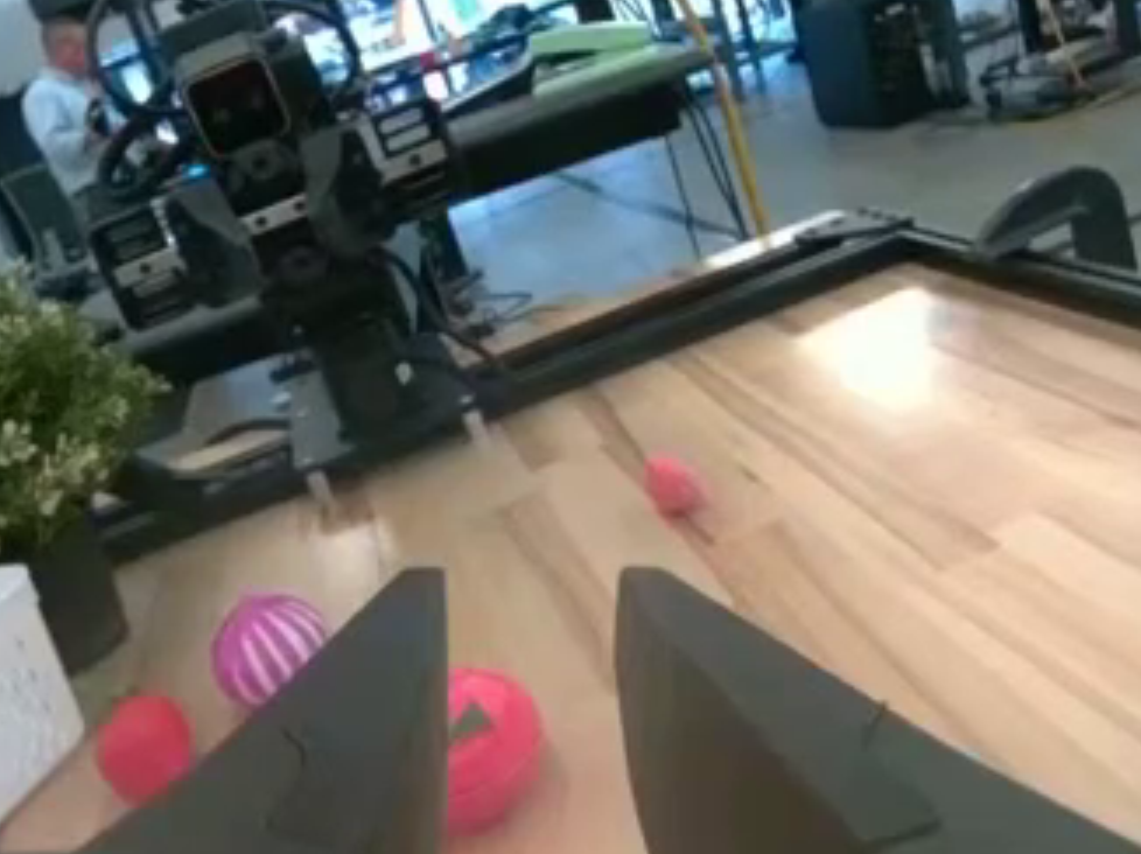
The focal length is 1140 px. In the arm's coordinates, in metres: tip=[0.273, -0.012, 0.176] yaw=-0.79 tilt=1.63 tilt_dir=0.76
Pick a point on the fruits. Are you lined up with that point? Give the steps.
Fruits: at (491, 736)
Spot straight below the gripper: below the picture
Error right in the picture ≈ -0.053 m
Error up in the picture ≈ 0.222 m
Picture right, in the arm's axes = (cos(yaw), sin(yaw)) = (cos(-0.79), sin(-0.79)) = (0.704, -0.710)
Picture up, in the arm's axes = (-sin(yaw), cos(yaw)) = (0.710, 0.704)
Move = error right × picture right + error up × picture up = -0.053 × (0.704, -0.710) + 0.222 × (0.710, 0.704) = (0.120, 0.194) m
Goal = tip + move = (0.273, -0.012) + (0.120, 0.194) = (0.393, 0.182) m
Length of the move = √(0.120² + 0.194²) = 0.228 m
Lined up (within 0.02 m)? 0.228 ≥ 0.02, so no
